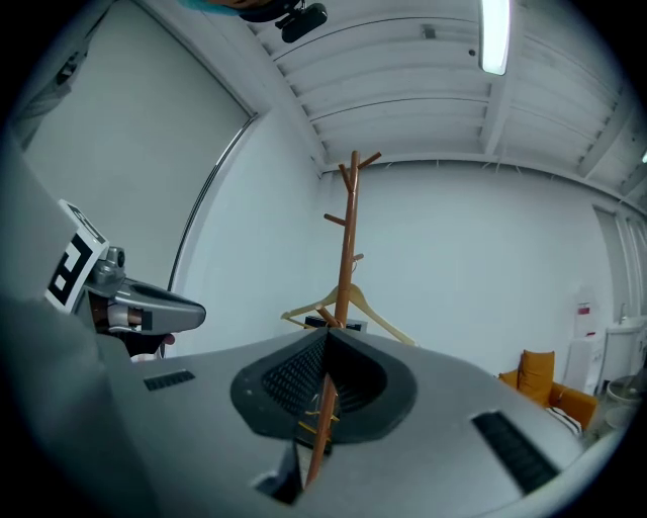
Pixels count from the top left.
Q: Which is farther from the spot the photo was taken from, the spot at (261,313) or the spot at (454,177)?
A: The more distant is the spot at (454,177).
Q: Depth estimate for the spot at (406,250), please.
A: Around 1.250 m.
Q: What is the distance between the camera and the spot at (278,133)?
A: The depth is 1.123 m.
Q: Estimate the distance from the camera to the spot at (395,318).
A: Somewhere near 1.113 m.
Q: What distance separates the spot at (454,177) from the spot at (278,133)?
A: Straight line: 1.821 m.
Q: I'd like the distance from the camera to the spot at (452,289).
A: I'd estimate 0.998 m.
